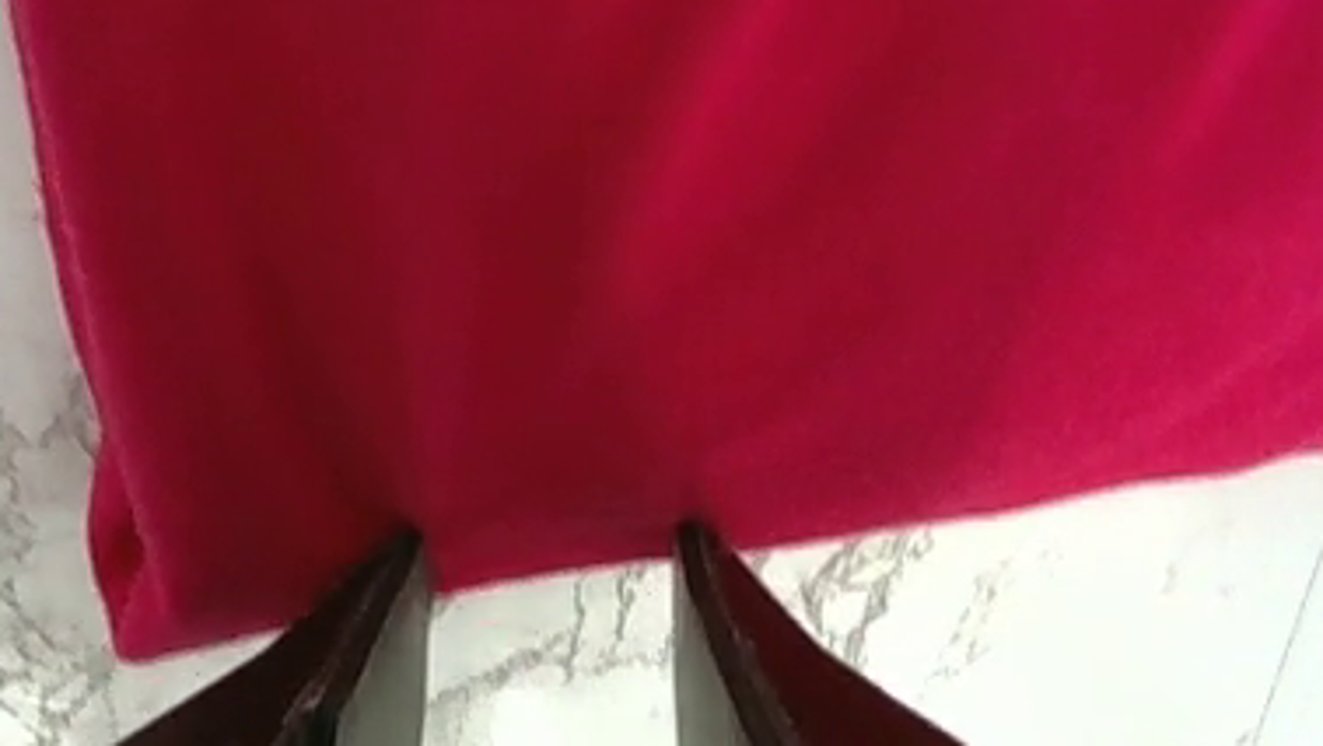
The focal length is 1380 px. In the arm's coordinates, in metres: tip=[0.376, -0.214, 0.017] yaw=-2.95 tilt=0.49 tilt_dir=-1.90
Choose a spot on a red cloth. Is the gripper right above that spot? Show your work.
Red cloth: pixel (764, 43)
Spot straight below the gripper: (532, 557)
Gap right in the image ≈ 0.022 m
Gap up in the image ≈ 0.056 m
Image right, in the arm's axes = (cos(yaw), sin(yaw)) = (cos(-2.95), sin(-2.95)) = (-0.982, -0.190)
Image up, in the arm's axes = (-sin(yaw), cos(yaw)) = (0.190, -0.982)
Move = gap right · image right + gap up · image up = 0.022 · (-0.982, -0.190) + 0.056 · (0.190, -0.982) = (-0.011, -0.059) m
New position = tip + move = (0.376, -0.214) + (-0.011, -0.059) = (0.365, -0.273) m
Distance to move = √((-0.011)² + (-0.059)²) = 0.060 m
Lined up (within 0.02 m)? 0.060 ≥ 0.02, so no
